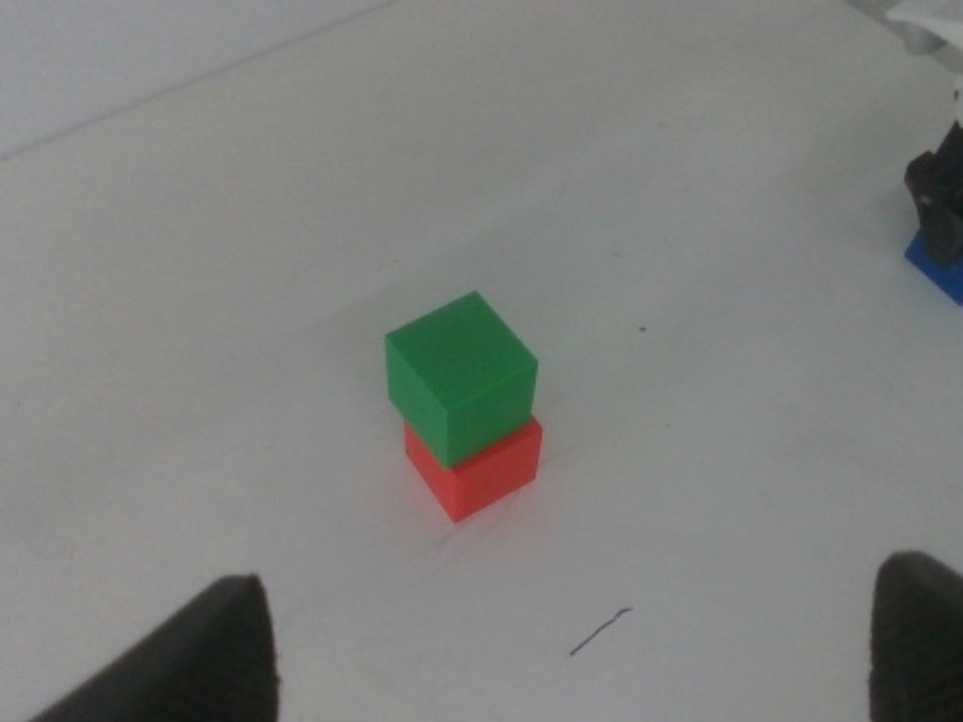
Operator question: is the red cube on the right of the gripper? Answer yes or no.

No.

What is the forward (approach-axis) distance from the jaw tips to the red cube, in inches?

13.5 inches.

